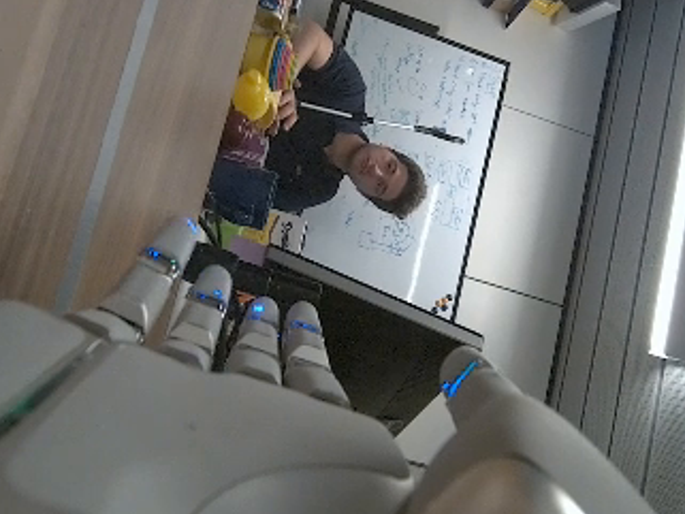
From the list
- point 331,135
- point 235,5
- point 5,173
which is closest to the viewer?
point 5,173

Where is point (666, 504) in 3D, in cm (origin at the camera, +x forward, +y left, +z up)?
(163.2, -114.0, -80.4)

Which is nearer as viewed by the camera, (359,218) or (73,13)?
(73,13)

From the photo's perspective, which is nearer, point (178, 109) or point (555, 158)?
point (178, 109)

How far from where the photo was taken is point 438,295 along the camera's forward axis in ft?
6.984

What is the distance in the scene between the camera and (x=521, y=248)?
245.7cm

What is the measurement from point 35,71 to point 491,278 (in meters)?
2.428

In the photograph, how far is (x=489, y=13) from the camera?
2516 millimetres

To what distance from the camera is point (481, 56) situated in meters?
2.220

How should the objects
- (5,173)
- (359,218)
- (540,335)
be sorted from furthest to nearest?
(540,335), (359,218), (5,173)

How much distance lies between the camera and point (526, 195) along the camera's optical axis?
97.54 inches

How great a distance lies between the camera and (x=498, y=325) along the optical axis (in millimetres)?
2428

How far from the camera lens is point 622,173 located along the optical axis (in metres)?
2.261

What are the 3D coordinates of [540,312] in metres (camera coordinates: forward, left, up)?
(2.454, -1.041, -0.270)

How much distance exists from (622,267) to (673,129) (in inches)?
22.95

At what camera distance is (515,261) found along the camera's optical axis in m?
2.450

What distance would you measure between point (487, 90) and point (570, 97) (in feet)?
2.135

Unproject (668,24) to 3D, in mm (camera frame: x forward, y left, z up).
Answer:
(2188, -1520, 998)

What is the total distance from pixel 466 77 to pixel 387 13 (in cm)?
45.3

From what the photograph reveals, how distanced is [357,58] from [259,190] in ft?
5.514

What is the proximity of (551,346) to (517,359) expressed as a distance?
0.646 ft

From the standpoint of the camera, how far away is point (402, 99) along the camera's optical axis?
2.162m

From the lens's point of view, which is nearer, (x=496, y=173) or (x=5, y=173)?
(x=5, y=173)
